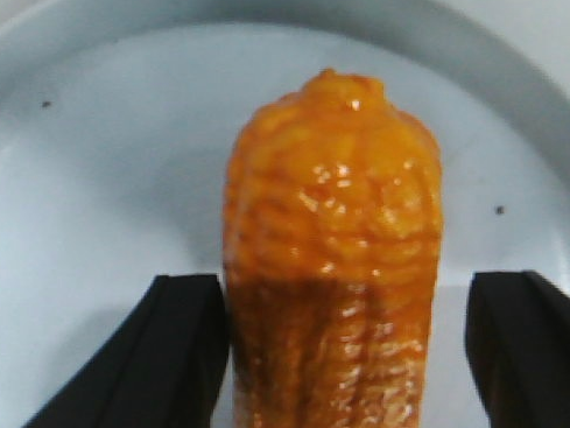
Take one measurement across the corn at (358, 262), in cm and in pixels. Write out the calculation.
Real size ≈ 3.9 cm
Edge pixels: (224, 262), (436, 262)
Apparent size = 436 − 224 = 212 px
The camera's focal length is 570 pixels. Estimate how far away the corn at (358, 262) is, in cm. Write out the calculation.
Distance from the camera = focal length × real size ÷ apparent size = 570 × 3.9 ÷ 212 = 10.5 cm
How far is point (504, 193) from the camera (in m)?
0.141
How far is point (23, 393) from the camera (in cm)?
15.1
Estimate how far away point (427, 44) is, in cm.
13.2
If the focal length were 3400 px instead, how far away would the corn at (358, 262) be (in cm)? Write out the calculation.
Distance from the camera = focal length × real size ÷ apparent size = 3400 × 3.9 ÷ 212 = 62.5 cm
